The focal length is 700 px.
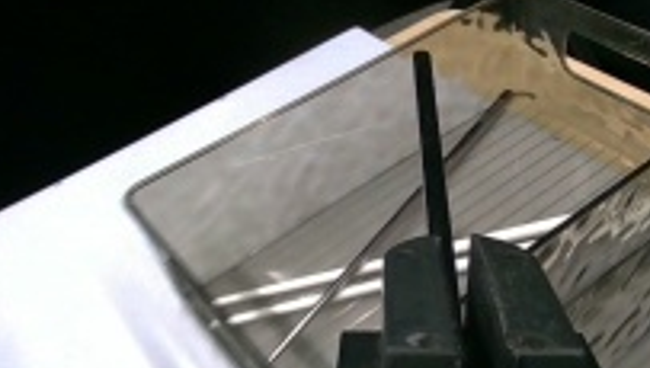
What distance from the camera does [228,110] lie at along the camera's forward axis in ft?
1.650

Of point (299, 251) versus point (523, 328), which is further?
point (299, 251)

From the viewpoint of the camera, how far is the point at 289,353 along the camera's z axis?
33.3 cm

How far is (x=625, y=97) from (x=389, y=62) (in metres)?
0.136

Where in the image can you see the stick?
[433, 145]

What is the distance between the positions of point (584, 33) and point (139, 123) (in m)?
0.821

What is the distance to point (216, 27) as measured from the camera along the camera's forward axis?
110.3 cm

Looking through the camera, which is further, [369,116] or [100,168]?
[100,168]

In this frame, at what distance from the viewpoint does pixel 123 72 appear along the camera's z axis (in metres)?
1.045

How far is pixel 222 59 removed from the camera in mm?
1130

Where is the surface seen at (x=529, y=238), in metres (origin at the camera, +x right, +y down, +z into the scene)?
(0.108, 0.028, 0.356)

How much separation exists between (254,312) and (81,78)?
2.461 ft

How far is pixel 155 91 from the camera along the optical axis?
1087mm

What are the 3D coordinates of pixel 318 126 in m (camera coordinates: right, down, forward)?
(-0.002, -0.030, 0.375)

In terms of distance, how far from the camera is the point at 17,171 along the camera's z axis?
1004 mm

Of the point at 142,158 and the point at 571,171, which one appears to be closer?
the point at 571,171

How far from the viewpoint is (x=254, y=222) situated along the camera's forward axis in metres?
0.380

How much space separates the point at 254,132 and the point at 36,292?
0.526ft
